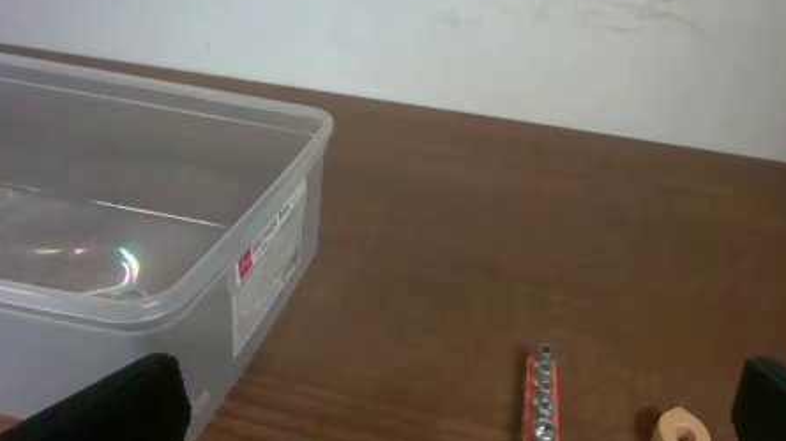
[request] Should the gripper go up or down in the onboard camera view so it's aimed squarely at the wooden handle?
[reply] Down.
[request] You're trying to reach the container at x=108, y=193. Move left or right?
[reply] Left.
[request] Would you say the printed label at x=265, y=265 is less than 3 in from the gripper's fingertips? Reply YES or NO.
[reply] NO.
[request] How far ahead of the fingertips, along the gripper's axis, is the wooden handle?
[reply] 5.1 in.
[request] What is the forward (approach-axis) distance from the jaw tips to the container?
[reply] 11.4 in.
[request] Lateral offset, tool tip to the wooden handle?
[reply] Right: 4.3 in.
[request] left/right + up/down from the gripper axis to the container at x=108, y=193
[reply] Left: 9.9 in and down: 4.3 in.
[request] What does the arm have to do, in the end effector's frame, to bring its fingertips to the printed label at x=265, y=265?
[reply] Left: 3.8 in, down: 3.4 in and forward: 6.4 in.
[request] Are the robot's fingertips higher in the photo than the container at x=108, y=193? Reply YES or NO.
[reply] NO.
